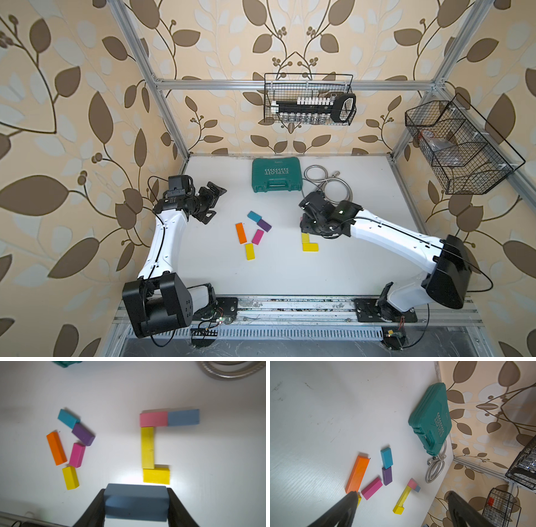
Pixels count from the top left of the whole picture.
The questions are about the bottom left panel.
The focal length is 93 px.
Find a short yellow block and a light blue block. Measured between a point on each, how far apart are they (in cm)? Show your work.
Short yellow block: pixel (156, 475), depth ≈ 21.1 cm
Light blue block: pixel (135, 504), depth ≈ 8.2 cm
Gap across the image ≈ 5.4 cm
Depth gap = 21.1 - 8.2 = 12.9 cm
Straight-line distance = sqrt(gap across the image^2 + depth gap^2) = sqrt(5.4^2 + 12.9^2) = 14.0 cm
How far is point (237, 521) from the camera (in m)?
0.191
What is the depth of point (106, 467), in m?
0.251
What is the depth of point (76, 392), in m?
0.263
